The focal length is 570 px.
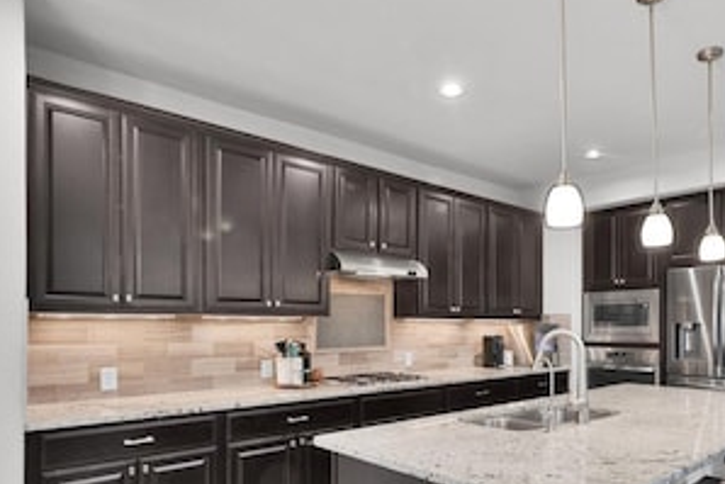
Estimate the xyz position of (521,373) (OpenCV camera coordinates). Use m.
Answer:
(1.37, 1.13, 4.54)

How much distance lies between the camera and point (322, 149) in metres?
4.35

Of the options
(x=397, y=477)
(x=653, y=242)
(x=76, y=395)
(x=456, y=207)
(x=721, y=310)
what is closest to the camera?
(x=397, y=477)

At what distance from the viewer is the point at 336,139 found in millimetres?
4436

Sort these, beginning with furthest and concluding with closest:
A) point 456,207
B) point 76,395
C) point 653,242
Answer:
1. point 456,207
2. point 76,395
3. point 653,242

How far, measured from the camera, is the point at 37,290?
9.44ft

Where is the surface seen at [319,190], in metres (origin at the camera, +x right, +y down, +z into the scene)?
(-0.23, -0.29, 3.89)

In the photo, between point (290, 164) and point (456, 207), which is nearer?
point (290, 164)

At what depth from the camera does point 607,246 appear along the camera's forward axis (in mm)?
4932

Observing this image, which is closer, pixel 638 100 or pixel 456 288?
pixel 638 100

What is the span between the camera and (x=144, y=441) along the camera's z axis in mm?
2767

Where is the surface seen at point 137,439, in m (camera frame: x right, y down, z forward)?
(-1.02, 0.94, 2.75)

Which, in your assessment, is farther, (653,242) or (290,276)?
(290,276)

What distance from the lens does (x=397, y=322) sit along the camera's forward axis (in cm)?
461

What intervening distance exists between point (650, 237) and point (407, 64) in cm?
158

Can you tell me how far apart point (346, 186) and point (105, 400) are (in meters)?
1.94

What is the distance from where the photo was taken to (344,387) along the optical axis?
3494mm

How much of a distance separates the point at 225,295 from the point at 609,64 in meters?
2.49

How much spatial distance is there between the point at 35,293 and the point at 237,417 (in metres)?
1.07

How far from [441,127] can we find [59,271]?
2.52m

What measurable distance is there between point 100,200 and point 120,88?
791 mm

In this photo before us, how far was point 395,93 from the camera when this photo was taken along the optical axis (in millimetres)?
3613

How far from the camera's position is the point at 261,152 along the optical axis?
3651 millimetres
